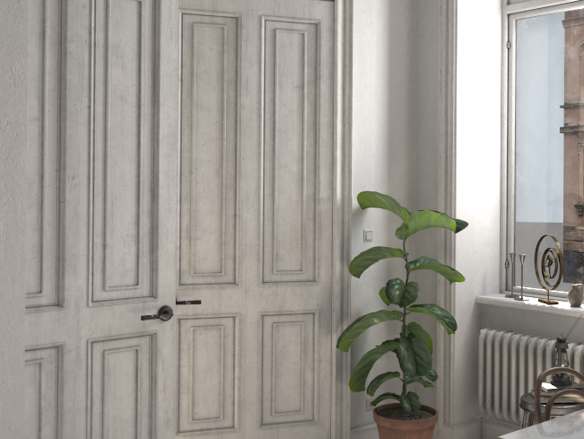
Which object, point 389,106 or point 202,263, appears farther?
point 389,106

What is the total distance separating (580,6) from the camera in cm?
483

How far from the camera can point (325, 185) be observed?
4.89m

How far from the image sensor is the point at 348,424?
4.97 meters

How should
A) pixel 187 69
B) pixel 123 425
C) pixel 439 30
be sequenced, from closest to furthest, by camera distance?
pixel 123 425 → pixel 187 69 → pixel 439 30

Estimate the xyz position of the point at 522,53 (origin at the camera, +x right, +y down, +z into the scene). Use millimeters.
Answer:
(1547, -1115, 5209)

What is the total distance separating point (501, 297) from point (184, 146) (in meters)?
2.24

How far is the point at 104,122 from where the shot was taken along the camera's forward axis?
4011 millimetres

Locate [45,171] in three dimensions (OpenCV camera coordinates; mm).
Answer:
(-1154, -230, 3831)

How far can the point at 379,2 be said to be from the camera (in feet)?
16.7

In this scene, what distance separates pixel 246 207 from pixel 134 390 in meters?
1.24

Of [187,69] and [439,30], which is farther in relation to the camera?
[439,30]

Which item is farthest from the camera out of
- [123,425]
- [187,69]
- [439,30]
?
[439,30]

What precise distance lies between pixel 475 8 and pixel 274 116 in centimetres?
155

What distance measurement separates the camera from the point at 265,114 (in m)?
4.79

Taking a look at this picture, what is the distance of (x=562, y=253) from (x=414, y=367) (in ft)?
4.20

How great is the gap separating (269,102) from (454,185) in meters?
1.30

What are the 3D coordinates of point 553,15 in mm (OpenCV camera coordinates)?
(1694, -1323, 5012)

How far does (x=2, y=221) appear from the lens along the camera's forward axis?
369 cm

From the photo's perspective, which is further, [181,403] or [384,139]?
[384,139]

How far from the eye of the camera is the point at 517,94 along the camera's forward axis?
5251mm

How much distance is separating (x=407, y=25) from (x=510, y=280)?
1853 millimetres

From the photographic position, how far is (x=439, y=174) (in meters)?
5.09
